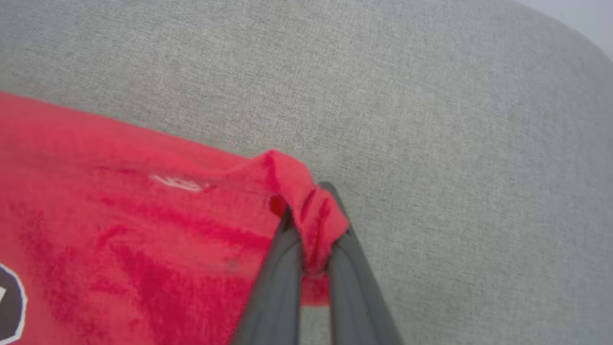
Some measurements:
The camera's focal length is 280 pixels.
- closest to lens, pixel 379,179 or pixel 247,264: Pixel 247,264.
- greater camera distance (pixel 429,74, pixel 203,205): Pixel 429,74.
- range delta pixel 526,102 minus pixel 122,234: 0.073 m.
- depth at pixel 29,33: 0.180 m.
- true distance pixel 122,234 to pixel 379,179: 0.157 m.
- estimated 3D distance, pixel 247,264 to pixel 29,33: 0.212 m.
